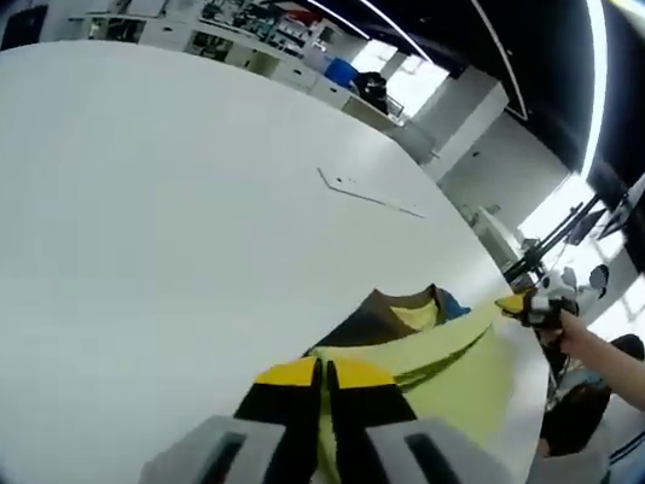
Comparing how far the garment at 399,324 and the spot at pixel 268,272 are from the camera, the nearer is the spot at pixel 268,272.
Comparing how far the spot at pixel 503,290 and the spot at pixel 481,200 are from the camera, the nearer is the spot at pixel 503,290.
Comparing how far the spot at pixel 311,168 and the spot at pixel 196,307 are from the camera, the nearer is the spot at pixel 196,307.
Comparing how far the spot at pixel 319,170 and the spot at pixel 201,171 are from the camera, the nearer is the spot at pixel 201,171.
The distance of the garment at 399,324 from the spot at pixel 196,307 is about eighteen centimetres.
